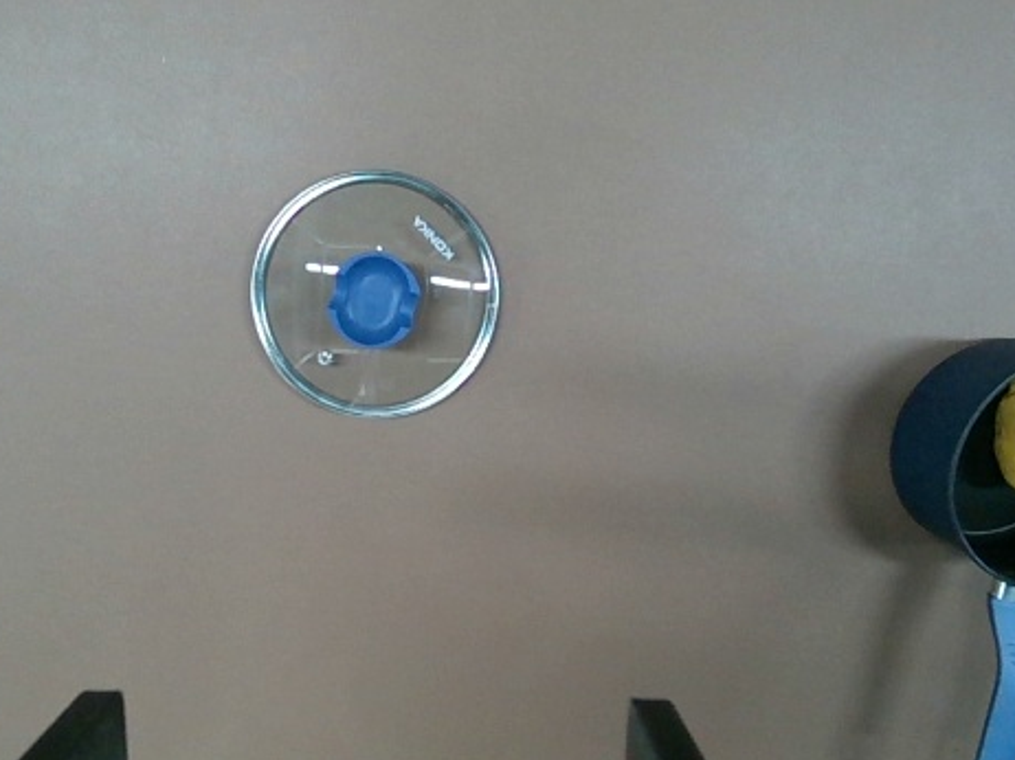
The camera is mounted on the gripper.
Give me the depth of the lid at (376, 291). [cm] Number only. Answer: 54.0
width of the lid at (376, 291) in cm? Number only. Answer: 17.3
